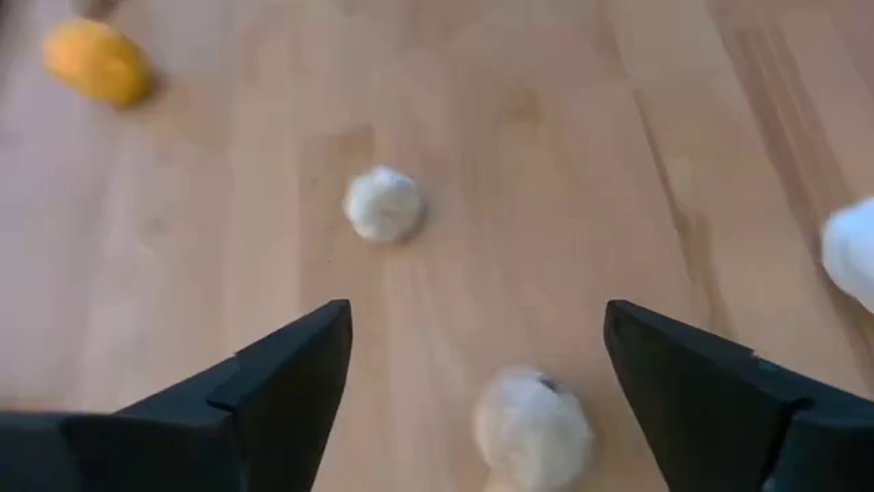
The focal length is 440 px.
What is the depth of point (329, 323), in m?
0.090
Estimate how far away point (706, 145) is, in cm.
20.4
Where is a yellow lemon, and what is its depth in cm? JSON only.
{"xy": [92, 56], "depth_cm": 27.7}
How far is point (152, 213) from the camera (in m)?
0.275
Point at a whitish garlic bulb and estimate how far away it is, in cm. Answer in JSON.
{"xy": [533, 431], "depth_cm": 14.8}
